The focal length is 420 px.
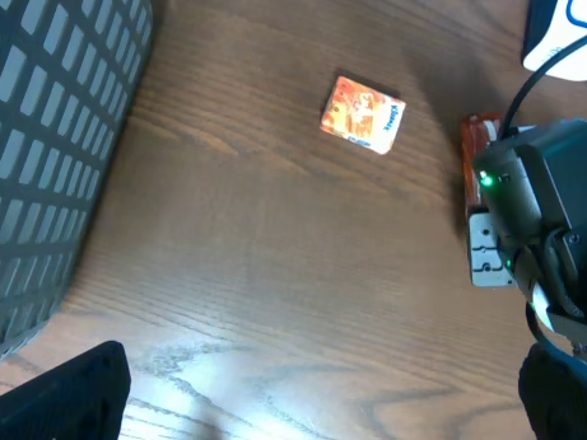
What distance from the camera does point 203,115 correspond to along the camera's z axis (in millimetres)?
432

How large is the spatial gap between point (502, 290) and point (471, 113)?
196mm

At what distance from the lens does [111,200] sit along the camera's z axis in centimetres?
42.2

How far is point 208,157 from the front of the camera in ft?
1.410

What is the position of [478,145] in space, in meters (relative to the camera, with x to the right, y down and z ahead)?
(0.187, -0.075, 0.406)

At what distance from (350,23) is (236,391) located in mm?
406

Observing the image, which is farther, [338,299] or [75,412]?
[338,299]

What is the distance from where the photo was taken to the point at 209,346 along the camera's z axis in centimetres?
41.7

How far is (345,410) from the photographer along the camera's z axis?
0.419 m

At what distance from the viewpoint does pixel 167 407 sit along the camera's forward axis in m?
0.411

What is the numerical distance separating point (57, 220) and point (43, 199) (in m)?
0.039

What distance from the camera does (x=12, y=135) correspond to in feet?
0.734

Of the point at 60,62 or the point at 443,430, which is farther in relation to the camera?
the point at 443,430

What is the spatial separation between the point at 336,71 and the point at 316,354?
29.9cm

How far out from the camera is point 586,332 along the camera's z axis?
7.69 inches

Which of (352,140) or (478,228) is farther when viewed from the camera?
(352,140)

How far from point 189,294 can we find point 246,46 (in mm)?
264

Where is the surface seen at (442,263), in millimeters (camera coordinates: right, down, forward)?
(161, 47, 435)

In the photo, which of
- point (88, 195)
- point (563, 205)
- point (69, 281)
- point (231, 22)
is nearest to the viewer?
point (563, 205)

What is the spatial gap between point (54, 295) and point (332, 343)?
0.259m

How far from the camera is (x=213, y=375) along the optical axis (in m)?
0.415

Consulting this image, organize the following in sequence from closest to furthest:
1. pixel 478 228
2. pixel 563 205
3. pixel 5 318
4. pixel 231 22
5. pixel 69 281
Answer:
pixel 563 205, pixel 5 318, pixel 478 228, pixel 69 281, pixel 231 22

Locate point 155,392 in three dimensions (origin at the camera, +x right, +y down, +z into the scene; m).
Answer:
(-0.133, 0.168, 0.411)
